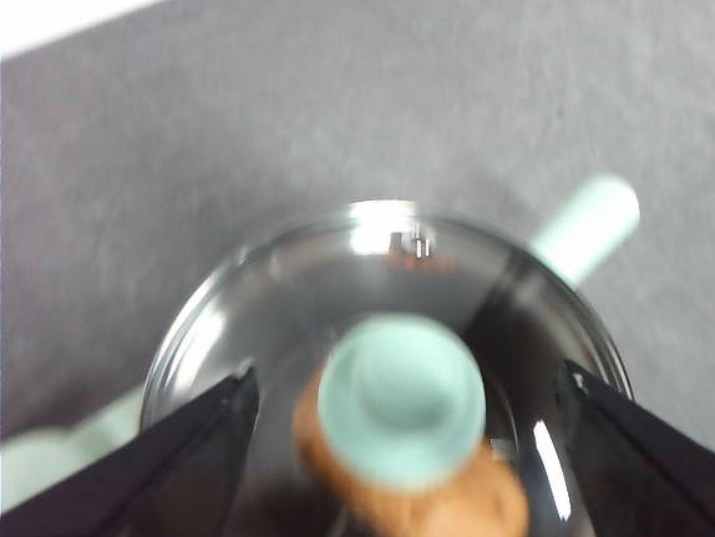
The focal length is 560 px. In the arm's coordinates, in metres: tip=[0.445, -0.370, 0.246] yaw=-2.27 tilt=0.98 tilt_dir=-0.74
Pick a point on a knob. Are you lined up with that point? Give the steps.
Knob: pixel (401, 399)
Spot straight below the gripper: (406, 417)
Error right in the image ≈ -0.002 m
Error up in the image ≈ 0.004 m
Image right, in the arm's axes = (cos(yaw), sin(yaw)) = (cos(-2.27), sin(-2.27)) = (-0.644, -0.765)
Image up, in the arm's axes = (-sin(yaw), cos(yaw)) = (0.765, -0.644)
Move = error right × image right + error up × image up = -0.002 × (-0.644, -0.765) + 0.004 × (0.765, -0.644) = (0.004, -0.001) m
New position = tip + move = (0.445, -0.370) + (0.004, -0.001) = (0.449, -0.371) m
Length of the move = √(0.004² + (-0.001)²) = 0.004 m
Lined up (within 0.02 m)? 0.004 < 0.02, so yes
